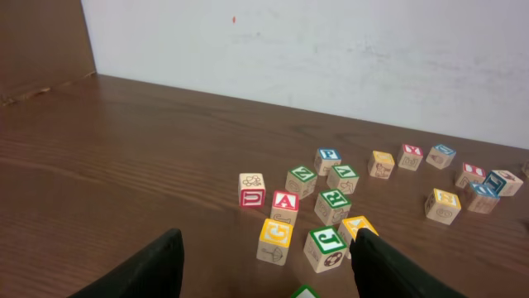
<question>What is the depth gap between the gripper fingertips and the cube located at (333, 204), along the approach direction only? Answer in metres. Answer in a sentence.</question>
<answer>Ignoring sideways offset, the cube located at (333, 204) is ahead of the fingertips along the gripper's axis by 0.183 m.</answer>
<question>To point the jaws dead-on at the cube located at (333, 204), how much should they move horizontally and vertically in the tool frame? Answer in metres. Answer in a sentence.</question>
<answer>To center the cube located at (333, 204) on the tool axis, the gripper moves 0.079 m right and 0.123 m down.</answer>
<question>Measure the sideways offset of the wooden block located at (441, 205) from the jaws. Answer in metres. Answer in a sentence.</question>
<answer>The arm's lateral step to align the jaws with the wooden block located at (441, 205) is 0.224 m right.</answer>
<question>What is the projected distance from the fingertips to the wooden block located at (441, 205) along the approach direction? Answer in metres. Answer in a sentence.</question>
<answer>The fingertips would draw level with the wooden block located at (441, 205) after a forward move of 0.203 m.</answer>
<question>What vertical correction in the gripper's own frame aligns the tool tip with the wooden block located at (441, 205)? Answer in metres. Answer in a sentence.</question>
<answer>The up/down offset of the wooden block located at (441, 205) from the tool axis, in the end effector's frame, is 0.141 m down.</answer>
